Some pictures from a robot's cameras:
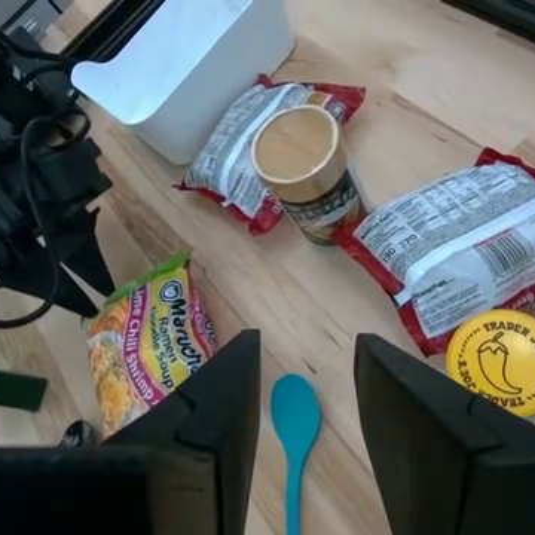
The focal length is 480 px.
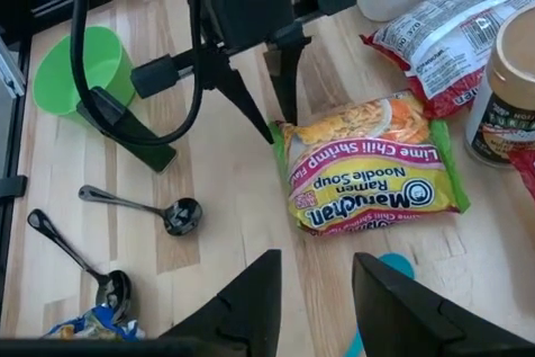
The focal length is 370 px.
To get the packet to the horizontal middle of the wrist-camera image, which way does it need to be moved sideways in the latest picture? left
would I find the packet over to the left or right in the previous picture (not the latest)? right
